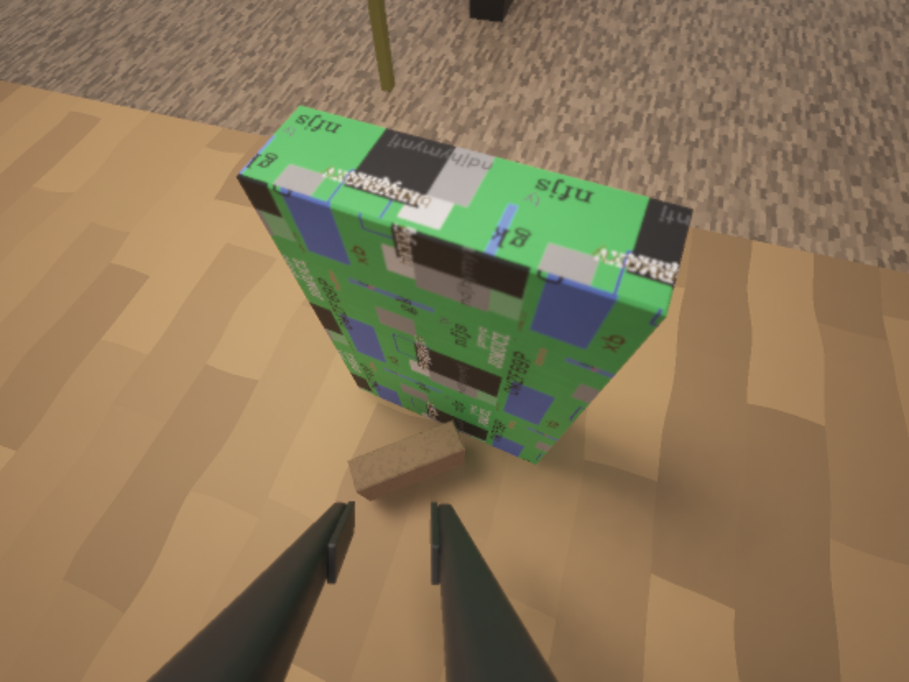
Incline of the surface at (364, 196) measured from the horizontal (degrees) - 0°
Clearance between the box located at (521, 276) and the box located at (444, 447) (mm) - 5 mm
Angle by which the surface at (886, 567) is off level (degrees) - 0°
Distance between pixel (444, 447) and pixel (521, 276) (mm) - 119 mm
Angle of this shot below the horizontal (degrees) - 63°
